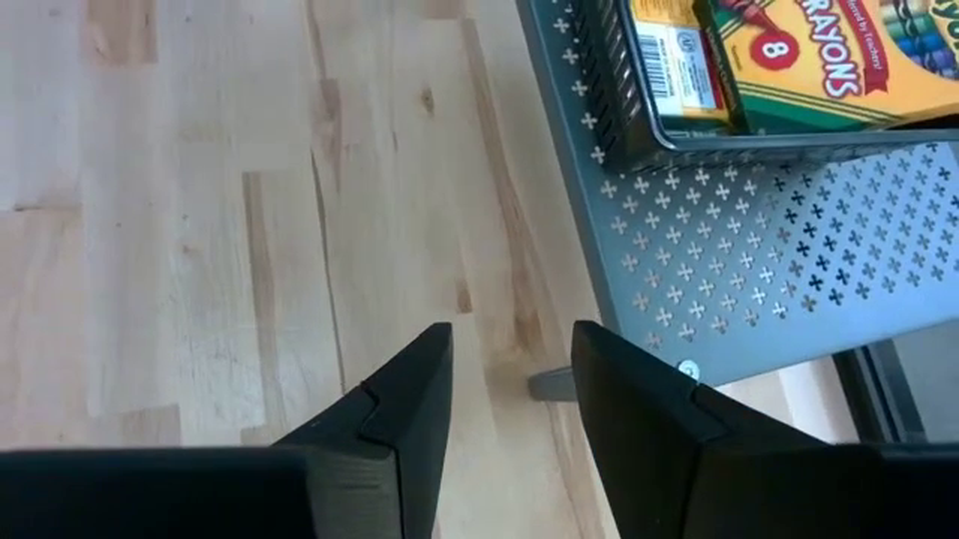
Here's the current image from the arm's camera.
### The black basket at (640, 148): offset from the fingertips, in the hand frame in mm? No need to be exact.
Right by 49 mm, then up by 34 mm, then forward by 87 mm.

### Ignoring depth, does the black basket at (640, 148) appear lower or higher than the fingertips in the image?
Higher.

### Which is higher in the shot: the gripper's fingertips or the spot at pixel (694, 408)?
The gripper's fingertips.

